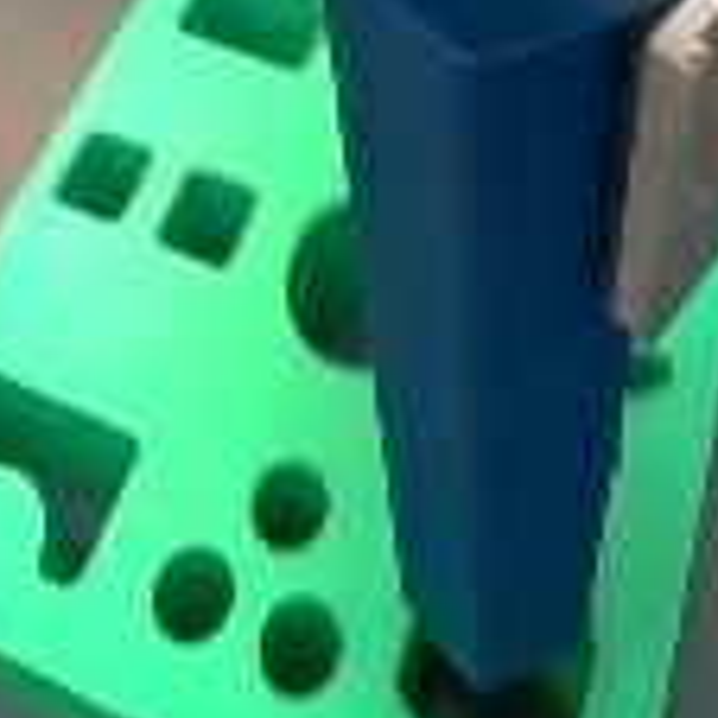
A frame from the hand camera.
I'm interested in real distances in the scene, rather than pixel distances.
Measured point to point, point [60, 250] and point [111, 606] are 9.8 cm apart.
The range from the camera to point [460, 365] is 14.7 cm.
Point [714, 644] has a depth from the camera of 31.0 cm.
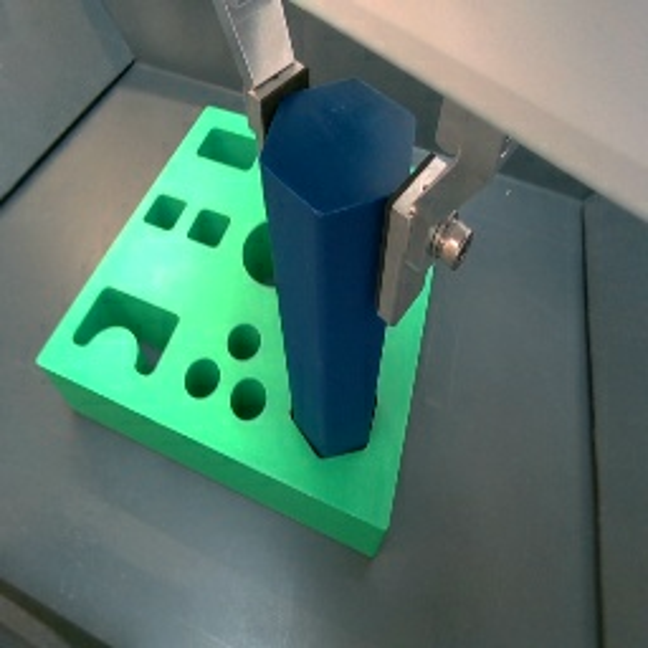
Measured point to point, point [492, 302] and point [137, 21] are 46.3 cm apart.
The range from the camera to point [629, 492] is 24.9 cm.
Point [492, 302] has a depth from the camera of 34.4 cm.
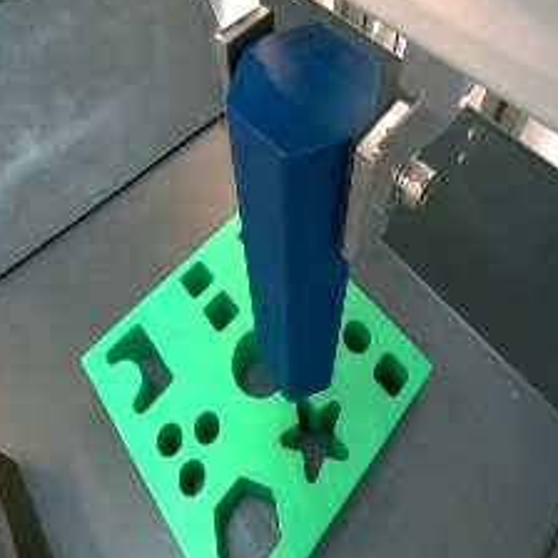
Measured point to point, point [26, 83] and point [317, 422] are 43.4 cm apart.
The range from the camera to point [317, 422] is 35.5 cm.
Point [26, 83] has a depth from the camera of 44.5 cm.
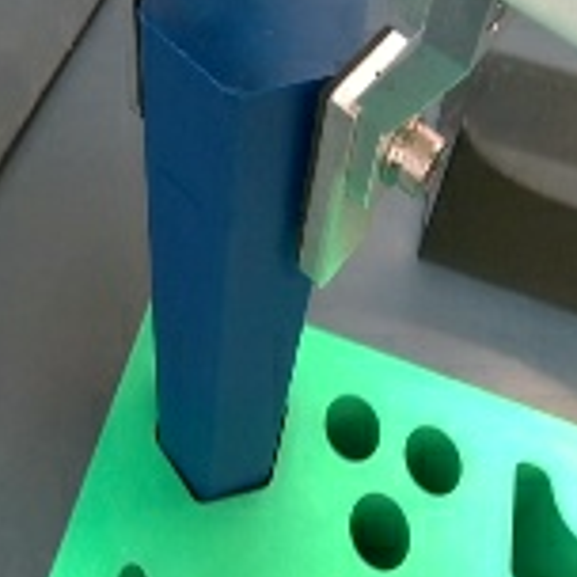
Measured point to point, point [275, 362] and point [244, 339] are 1.8 cm apart.
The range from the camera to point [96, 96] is 38.6 cm.
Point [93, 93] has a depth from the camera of 38.8 cm.
